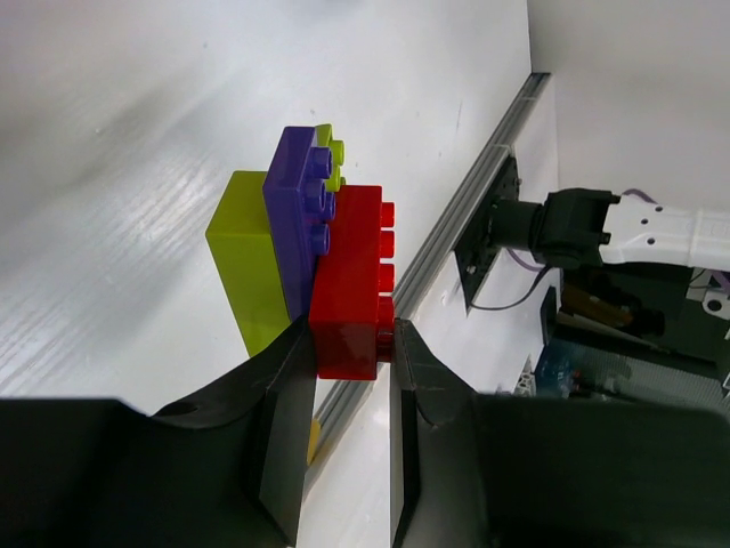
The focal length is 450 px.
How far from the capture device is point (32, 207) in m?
0.184

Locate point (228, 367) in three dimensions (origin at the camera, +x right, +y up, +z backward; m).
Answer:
(-0.088, -0.057, -0.288)

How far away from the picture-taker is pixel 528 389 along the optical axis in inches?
35.61

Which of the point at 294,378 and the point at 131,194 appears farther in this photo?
the point at 131,194

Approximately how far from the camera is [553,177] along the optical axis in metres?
0.802

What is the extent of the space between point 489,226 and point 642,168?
35.6 cm

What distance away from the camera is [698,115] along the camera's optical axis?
63.0 cm

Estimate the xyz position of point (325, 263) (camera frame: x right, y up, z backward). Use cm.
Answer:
(-1.2, 0.5, -13.7)

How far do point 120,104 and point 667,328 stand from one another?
181.14 inches

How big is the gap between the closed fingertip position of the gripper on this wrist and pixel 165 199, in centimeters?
13.8

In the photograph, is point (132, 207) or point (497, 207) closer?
point (132, 207)

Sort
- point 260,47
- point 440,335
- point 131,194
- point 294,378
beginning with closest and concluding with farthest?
point 294,378
point 131,194
point 260,47
point 440,335

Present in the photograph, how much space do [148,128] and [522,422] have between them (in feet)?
0.763

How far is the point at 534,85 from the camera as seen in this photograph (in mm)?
669

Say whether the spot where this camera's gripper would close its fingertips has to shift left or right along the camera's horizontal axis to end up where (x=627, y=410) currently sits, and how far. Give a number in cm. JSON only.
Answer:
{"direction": "right", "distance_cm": 2.6}

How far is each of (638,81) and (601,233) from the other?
314 mm

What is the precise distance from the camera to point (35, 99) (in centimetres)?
17.8

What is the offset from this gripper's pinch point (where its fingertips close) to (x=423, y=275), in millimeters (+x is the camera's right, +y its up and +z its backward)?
(69, 19, -330)

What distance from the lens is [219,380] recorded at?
0.300 ft

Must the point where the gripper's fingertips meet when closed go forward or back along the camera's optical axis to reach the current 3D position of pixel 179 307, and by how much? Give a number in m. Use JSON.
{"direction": "forward", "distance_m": 0.100}

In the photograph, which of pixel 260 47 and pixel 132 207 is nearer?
pixel 132 207

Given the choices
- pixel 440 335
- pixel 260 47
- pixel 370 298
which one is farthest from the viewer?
pixel 440 335

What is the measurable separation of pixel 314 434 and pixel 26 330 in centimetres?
24.3

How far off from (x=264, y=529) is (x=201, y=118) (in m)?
0.215

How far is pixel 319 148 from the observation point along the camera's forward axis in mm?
125

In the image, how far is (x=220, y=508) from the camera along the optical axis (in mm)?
63

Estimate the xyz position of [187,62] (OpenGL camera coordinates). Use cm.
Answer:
(-9.0, 10.9, -22.5)
